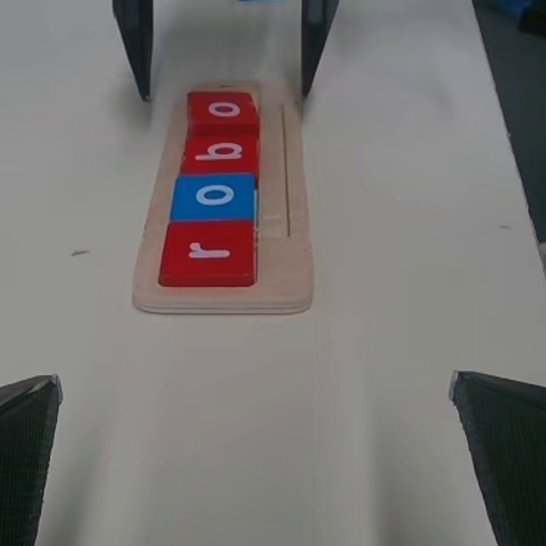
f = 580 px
**Question:** Verify: width of the red tile at 206,255 > 68 mm?
Options: No | Yes
**Answer:** No

**Question:** How far does the camera sit from the wooden tray at 283,292?
Options: 101 mm | 186 mm | 624 mm | 340 mm
**Answer:** 186 mm

**Question:** From this vantage point, how far off is the red tile at 206,255?
Options: 192 mm | 608 mm | 342 mm
**Answer:** 192 mm

